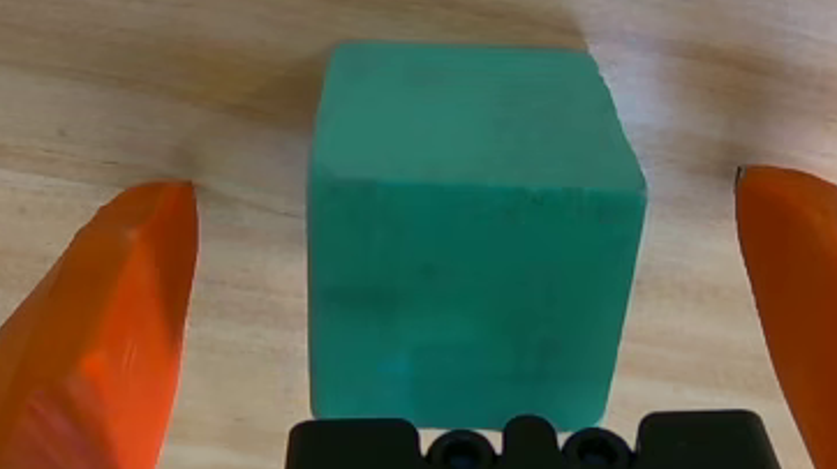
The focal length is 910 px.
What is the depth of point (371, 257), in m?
0.108
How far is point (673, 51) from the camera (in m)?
0.141
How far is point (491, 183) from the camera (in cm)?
10.4
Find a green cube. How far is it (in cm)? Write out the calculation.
Pixel: (472, 236)
Edges: (309, 232), (639, 243)
Span in the image = √((639 - 309)² + (243 - 232)²) = 330 px
Physical span ≈ 3.9 cm
Distance from the camera = focal length · physical span / span in the image = 910 · 3.9 / 330 = 10.8 cm
